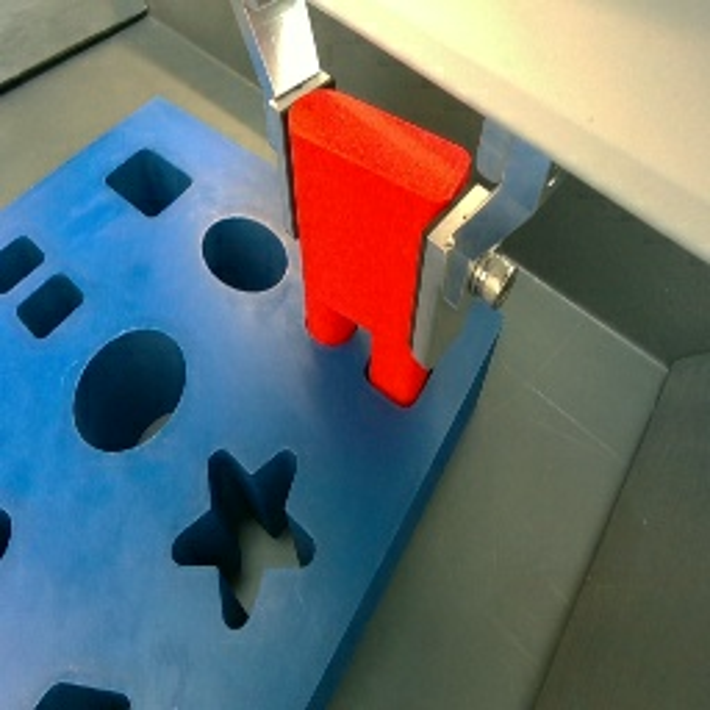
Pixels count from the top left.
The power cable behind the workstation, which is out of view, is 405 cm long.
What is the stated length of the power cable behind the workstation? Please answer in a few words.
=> 405 cm
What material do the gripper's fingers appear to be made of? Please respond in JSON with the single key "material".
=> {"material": "metal"}
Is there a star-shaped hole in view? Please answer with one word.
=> Yes
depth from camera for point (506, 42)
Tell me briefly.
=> I'd estimate 0.072 m.
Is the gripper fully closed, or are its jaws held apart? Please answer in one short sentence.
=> The gripper's jaws are held apart by an object between them.
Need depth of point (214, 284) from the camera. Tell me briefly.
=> It's 0.197 m away.
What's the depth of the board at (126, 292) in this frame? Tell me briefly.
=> Looks like 0.196 m.
